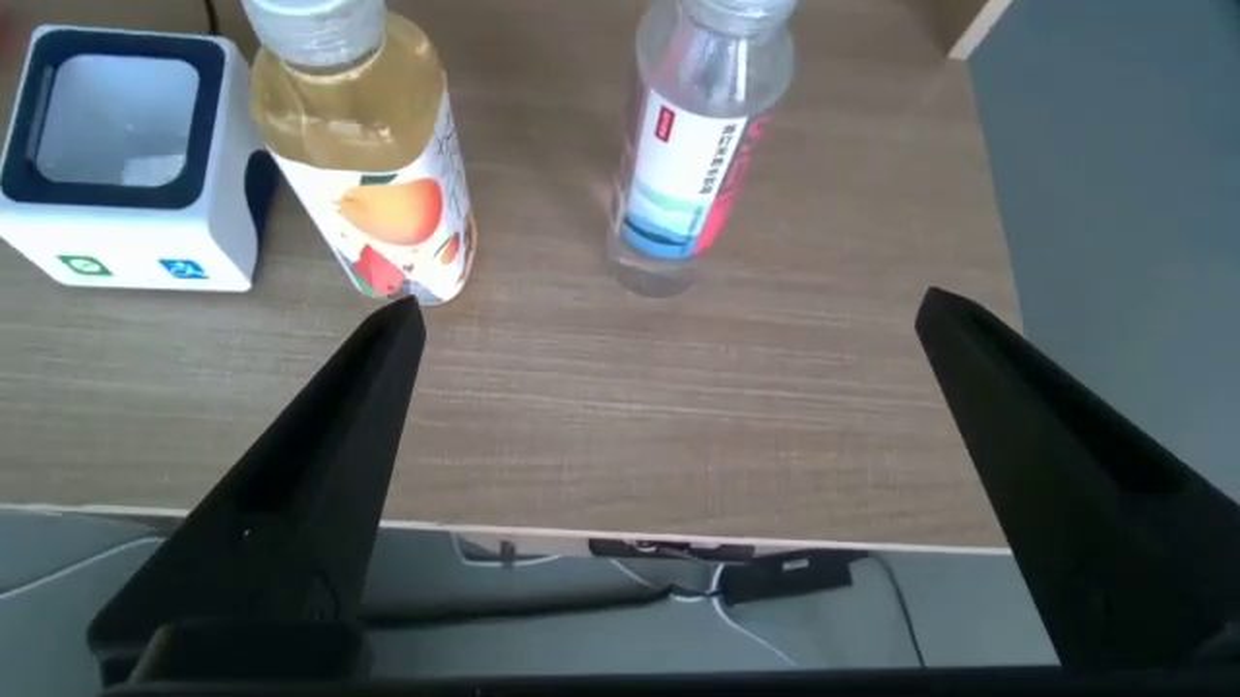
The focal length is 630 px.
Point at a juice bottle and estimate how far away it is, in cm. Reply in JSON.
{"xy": [369, 165], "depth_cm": 22.0}
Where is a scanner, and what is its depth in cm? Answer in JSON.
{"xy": [126, 155], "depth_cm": 28.7}
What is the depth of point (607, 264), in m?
0.355
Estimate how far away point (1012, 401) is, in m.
0.093
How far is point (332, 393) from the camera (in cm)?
9.0
